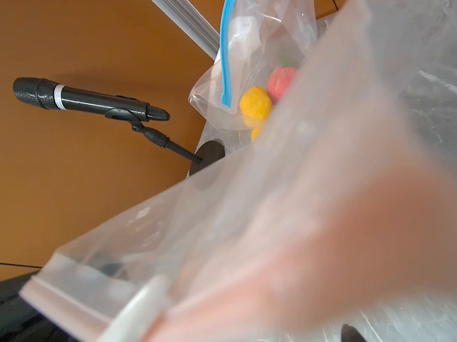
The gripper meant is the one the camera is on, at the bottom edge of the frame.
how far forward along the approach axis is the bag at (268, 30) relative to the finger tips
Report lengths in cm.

30.0

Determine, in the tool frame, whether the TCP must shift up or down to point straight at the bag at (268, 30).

up

